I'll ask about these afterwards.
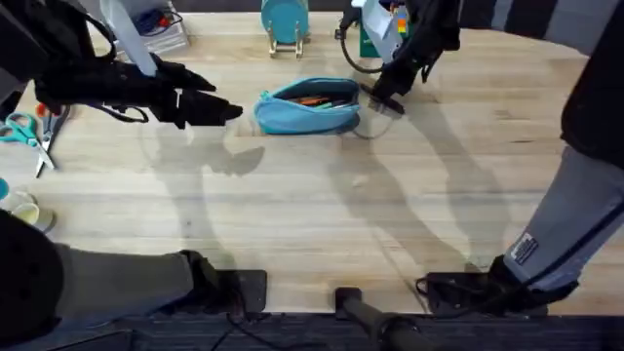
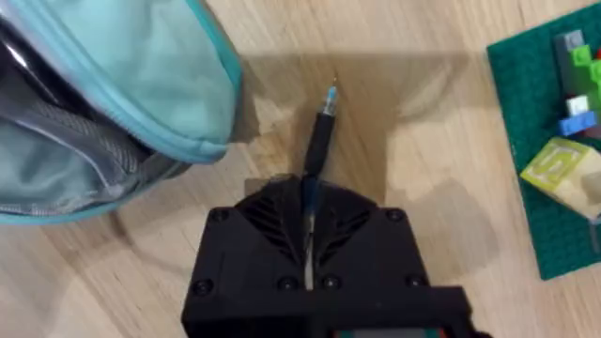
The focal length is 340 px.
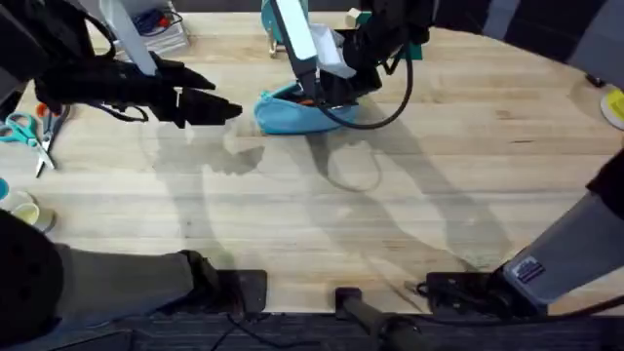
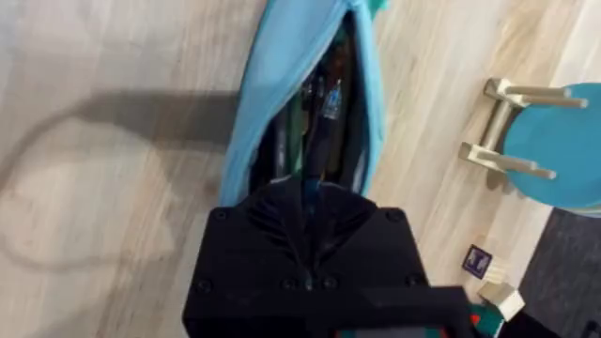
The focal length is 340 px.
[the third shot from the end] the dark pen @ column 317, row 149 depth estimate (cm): 20.3
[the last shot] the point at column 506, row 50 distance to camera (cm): 34.3
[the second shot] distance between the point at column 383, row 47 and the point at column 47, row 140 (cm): 16.6
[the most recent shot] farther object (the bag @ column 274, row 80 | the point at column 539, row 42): point at column 539, row 42
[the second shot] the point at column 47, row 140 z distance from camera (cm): 14.3
